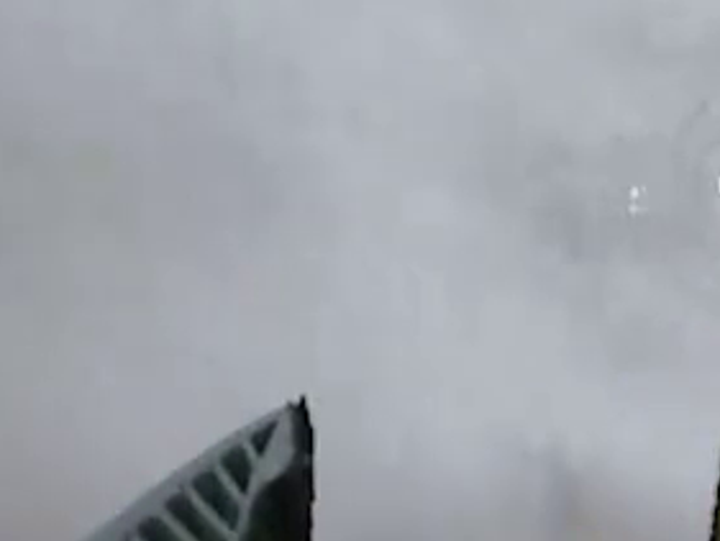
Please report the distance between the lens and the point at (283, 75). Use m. I'd say 0.22 m.
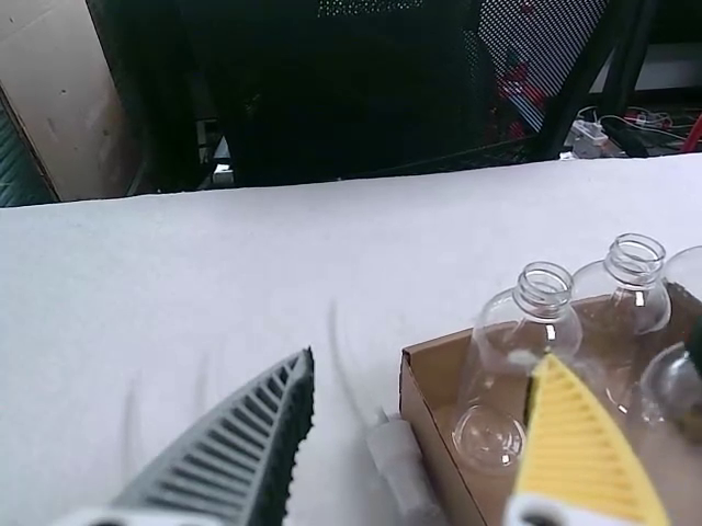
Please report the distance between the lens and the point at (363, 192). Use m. I'd say 0.44 m.
